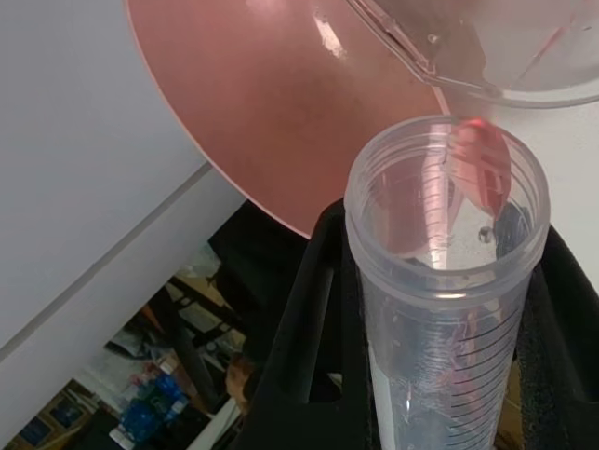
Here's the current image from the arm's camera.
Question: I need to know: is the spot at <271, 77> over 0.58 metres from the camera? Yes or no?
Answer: no

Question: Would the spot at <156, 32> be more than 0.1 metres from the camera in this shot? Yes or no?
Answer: yes

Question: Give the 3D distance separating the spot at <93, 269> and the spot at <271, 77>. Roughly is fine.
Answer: about 0.20 metres

